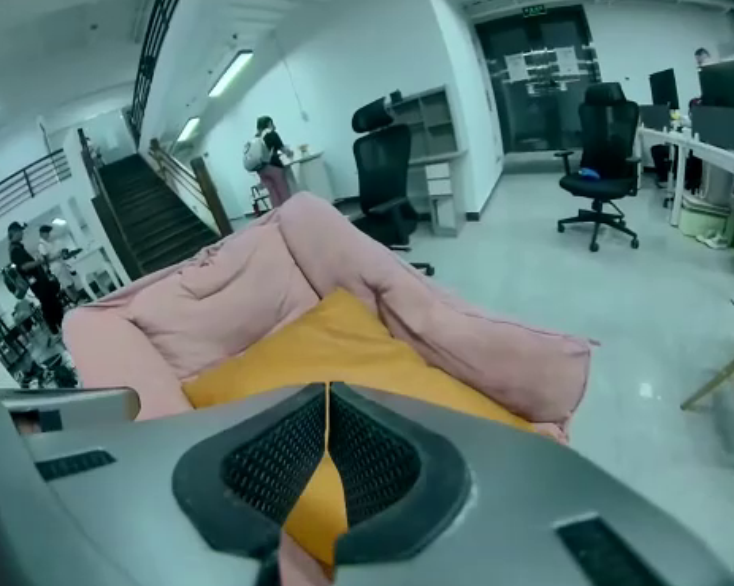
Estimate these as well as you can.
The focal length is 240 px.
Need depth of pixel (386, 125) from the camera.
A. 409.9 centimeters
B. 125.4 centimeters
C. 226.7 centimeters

B

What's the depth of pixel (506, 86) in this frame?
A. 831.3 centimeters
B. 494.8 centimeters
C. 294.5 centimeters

C

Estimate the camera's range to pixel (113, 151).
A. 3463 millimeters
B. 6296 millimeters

A

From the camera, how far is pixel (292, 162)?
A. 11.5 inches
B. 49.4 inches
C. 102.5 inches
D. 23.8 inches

C

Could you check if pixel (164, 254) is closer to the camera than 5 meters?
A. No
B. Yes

B

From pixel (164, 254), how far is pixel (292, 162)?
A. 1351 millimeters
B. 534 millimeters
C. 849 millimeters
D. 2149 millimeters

D

